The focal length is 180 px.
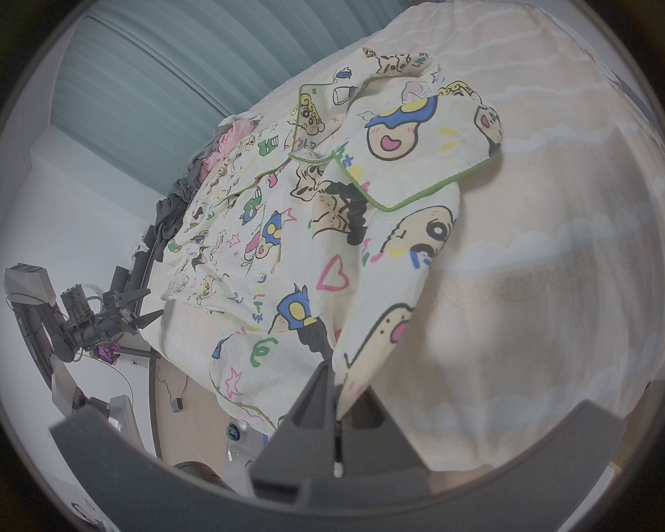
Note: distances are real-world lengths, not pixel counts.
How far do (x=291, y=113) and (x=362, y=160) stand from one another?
0.31 m

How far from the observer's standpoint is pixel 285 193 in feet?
0.57

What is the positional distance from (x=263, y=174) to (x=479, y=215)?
9.63 inches

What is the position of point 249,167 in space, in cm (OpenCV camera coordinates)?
(-14.1, -16.9, 26.7)

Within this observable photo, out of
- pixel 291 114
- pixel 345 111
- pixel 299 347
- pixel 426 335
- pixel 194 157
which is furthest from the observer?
pixel 194 157

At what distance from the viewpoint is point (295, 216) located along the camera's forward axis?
150 millimetres

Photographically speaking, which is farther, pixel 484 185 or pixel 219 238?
pixel 219 238

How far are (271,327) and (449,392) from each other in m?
0.11

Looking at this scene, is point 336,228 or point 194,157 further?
point 194,157

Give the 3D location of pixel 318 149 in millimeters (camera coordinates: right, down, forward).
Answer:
(-17, -136, 187)

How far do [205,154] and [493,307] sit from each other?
2.890 feet

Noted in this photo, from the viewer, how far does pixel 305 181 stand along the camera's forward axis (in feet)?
0.53

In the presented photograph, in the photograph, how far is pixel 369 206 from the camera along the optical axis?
0.10m

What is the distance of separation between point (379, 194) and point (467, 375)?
0.10 meters

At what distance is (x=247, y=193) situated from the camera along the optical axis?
229 mm

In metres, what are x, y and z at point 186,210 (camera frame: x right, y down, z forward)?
(-0.592, -0.224, 0.582)

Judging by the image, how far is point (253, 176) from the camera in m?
0.24

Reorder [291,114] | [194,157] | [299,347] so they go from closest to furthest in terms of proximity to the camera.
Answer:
[299,347], [291,114], [194,157]

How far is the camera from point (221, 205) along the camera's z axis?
261 millimetres

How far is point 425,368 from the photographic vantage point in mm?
72

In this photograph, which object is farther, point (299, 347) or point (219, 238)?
point (219, 238)

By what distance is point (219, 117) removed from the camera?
1.09m

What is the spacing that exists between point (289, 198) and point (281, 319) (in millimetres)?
113
